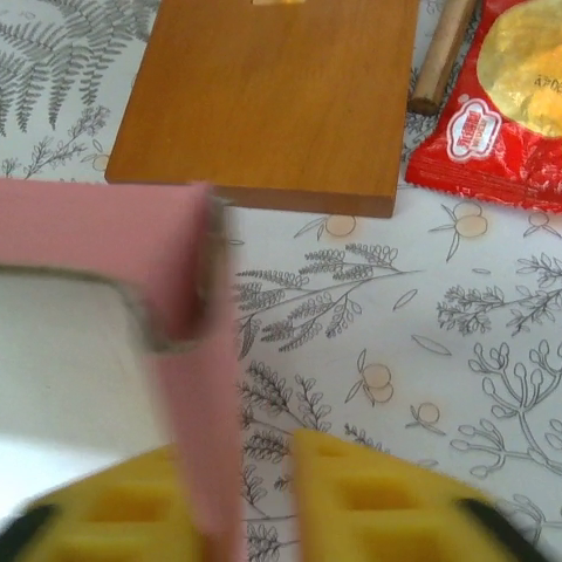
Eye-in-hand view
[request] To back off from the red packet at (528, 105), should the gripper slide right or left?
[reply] Left.
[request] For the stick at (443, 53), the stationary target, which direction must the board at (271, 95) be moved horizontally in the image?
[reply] Right.
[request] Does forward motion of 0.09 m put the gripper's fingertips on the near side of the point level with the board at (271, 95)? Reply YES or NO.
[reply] YES.
